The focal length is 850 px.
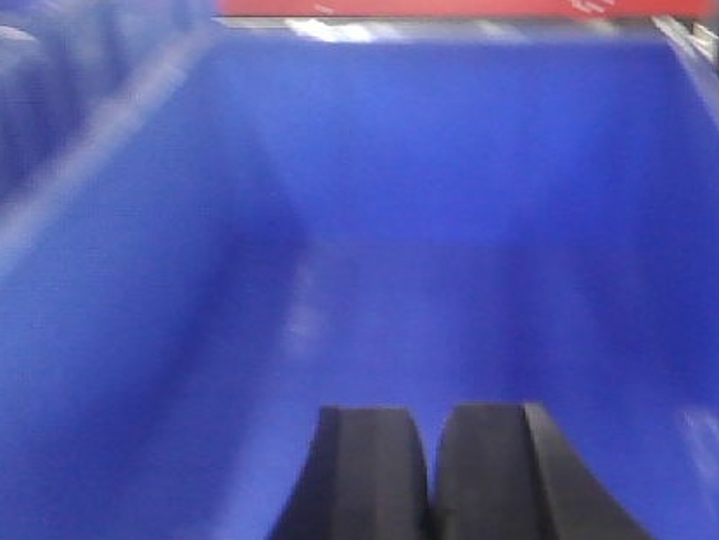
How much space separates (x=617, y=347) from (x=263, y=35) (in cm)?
32.5

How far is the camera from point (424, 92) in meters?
0.611

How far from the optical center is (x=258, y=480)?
473mm

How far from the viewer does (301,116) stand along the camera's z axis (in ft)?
2.070

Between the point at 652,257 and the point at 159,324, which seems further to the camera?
the point at 652,257

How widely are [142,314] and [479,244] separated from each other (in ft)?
0.900

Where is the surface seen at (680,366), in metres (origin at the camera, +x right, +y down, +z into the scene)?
(0.194, 0.058, 0.509)

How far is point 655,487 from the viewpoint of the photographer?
45.1 cm

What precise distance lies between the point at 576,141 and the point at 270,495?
33.2 centimetres

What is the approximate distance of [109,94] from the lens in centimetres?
77.7

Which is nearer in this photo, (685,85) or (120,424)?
(120,424)

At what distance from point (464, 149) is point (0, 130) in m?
0.323

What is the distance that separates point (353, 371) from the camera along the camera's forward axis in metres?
0.546

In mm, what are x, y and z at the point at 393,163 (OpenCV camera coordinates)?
(25, -80, 641)

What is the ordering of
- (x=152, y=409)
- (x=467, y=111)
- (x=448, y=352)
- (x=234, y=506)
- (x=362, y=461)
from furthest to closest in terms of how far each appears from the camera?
(x=467, y=111), (x=448, y=352), (x=152, y=409), (x=234, y=506), (x=362, y=461)

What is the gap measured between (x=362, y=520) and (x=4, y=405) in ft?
1.029

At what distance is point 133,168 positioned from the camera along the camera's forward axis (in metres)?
0.491

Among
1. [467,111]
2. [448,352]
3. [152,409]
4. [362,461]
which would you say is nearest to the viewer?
[362,461]

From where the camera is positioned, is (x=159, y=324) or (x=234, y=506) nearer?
(x=234, y=506)

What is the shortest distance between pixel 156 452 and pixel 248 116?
256mm

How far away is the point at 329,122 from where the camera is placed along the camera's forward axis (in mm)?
630

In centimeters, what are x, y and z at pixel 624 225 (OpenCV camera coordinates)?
(20.2, -3.3, 63.9)

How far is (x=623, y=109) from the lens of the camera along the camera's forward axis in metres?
0.597
